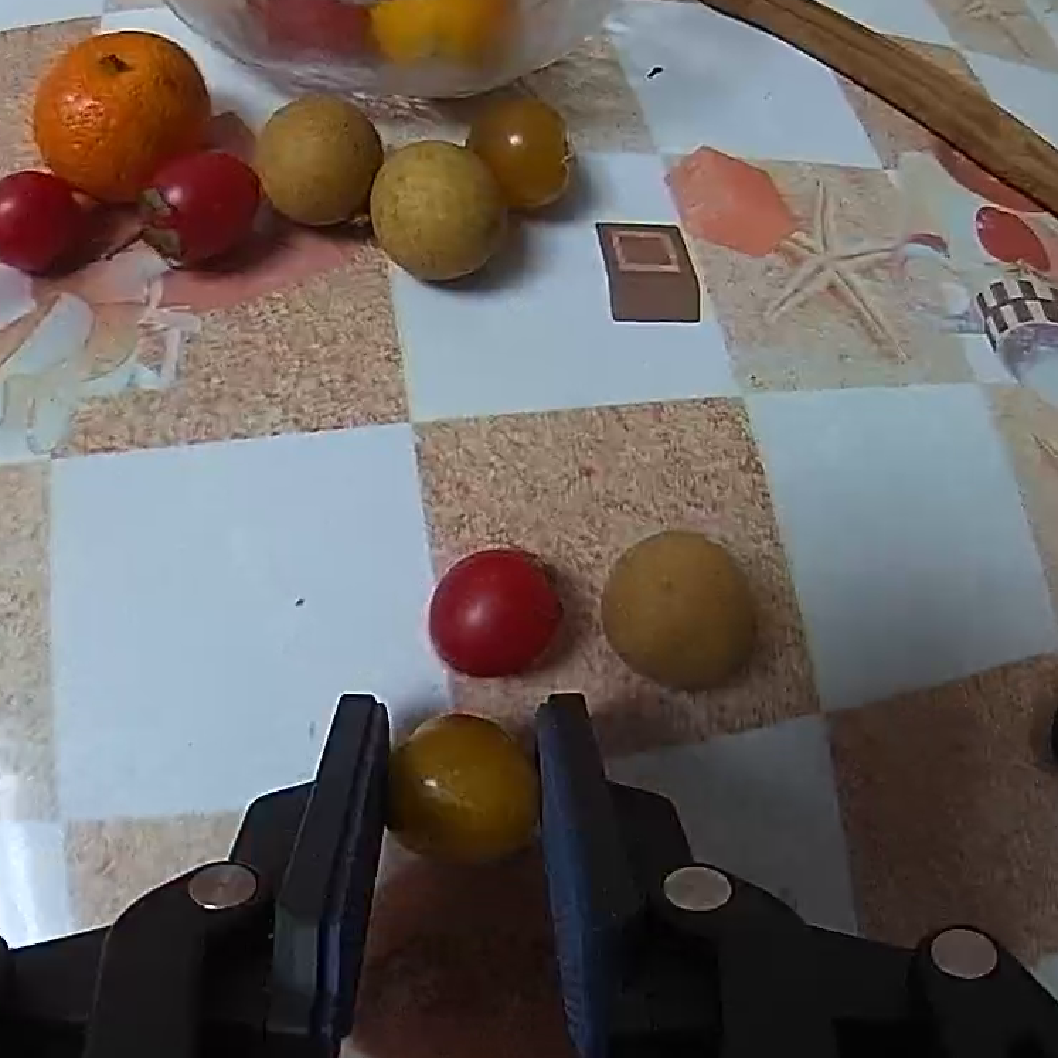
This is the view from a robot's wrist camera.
### Trimming the picture strip by strip from its top, does the red tomato at column 497, row 612 survive longer than the yellow tomato at column 458, row 23?
yes

### If a banner gradually covered the image from the bottom up, which of the red tomato at column 497, row 612 or the yellow tomato at column 458, row 23 would be hidden first?
the red tomato

